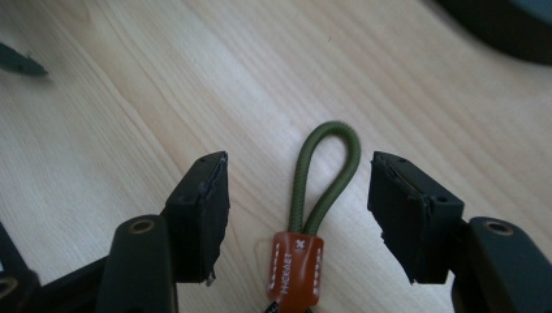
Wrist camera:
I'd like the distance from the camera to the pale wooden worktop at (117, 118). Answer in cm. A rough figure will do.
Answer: 16 cm.
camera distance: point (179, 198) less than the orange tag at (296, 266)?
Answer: Yes.
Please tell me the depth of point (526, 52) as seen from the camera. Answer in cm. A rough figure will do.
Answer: 17 cm.
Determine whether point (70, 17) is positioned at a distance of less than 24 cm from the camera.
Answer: Yes.
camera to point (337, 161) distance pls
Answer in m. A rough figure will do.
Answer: 0.16 m.
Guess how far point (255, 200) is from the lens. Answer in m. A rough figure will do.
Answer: 0.15 m.
